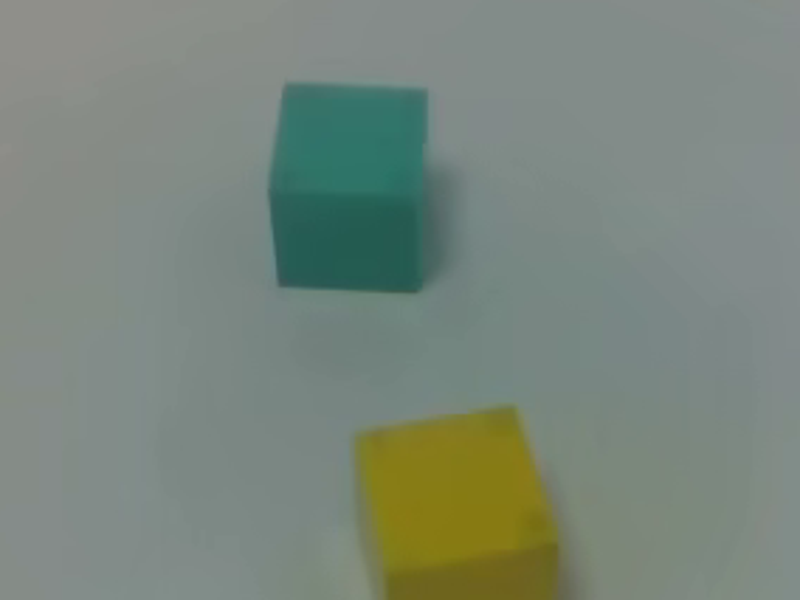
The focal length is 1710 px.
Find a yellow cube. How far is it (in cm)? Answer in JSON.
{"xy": [457, 530], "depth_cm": 39.6}
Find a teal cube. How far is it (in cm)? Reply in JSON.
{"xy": [350, 184], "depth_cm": 47.1}
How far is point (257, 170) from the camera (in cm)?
53.0
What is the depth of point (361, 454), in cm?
40.9
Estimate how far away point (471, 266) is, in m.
0.506
